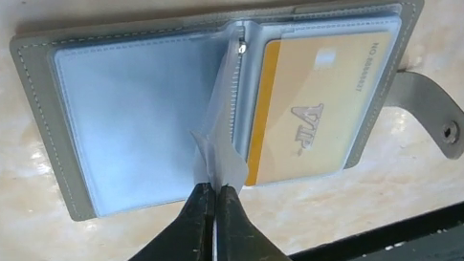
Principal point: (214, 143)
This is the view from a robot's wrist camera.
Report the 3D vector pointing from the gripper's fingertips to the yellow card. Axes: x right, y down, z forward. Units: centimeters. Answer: (4.5, -5.0, 2.5)
